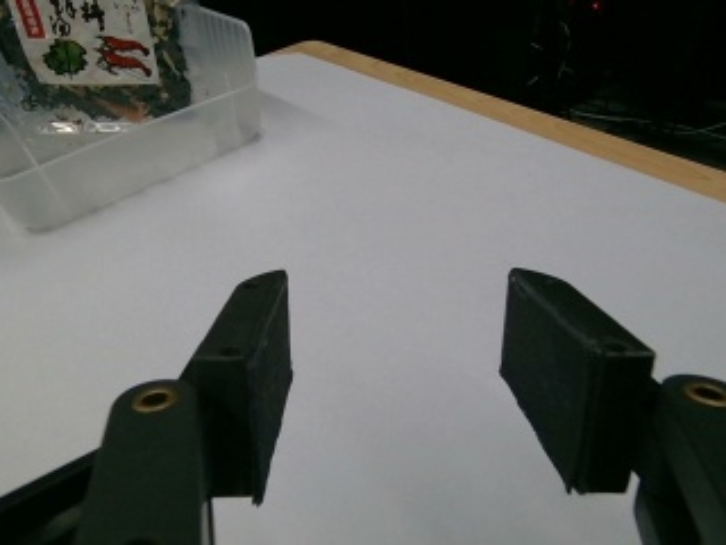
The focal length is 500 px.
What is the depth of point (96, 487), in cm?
5.2
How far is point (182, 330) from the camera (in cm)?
28.2
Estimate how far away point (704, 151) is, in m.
1.53
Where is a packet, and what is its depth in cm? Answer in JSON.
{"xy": [96, 69], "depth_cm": 39.2}
